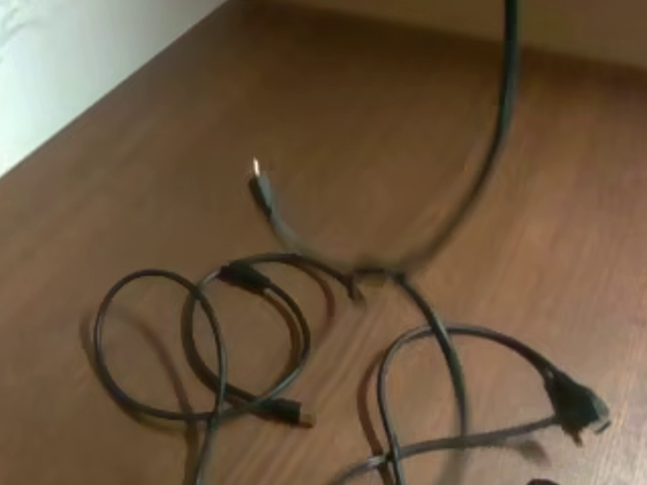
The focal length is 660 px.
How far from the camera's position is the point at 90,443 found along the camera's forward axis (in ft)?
1.454

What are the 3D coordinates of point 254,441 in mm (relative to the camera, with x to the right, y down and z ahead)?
(-49, 140, 457)

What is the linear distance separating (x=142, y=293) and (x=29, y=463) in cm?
17.5

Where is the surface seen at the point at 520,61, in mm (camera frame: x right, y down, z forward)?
(236, -222, 880)

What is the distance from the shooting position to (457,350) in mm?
533

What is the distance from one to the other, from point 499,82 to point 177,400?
570mm

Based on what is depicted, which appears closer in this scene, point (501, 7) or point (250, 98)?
point (250, 98)

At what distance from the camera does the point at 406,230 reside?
0.633m

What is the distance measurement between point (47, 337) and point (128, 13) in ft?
1.486

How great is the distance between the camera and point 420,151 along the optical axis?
726mm

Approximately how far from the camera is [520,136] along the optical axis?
0.756 metres

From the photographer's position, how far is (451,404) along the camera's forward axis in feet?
1.619

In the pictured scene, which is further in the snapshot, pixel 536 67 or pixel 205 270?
pixel 536 67

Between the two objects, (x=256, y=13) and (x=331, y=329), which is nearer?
(x=331, y=329)

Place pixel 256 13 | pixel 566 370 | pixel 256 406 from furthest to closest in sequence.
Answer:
1. pixel 256 13
2. pixel 566 370
3. pixel 256 406

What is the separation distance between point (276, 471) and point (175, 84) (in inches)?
21.13

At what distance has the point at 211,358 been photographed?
1.664 ft

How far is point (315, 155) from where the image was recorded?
716mm

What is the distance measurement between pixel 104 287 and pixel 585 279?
410 mm

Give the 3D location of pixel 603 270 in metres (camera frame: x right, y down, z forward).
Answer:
(0.233, 0.026, 0.607)

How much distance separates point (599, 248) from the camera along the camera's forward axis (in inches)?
24.77

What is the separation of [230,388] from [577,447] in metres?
0.242

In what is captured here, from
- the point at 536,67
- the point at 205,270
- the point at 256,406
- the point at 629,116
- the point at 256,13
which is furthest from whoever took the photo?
the point at 256,13
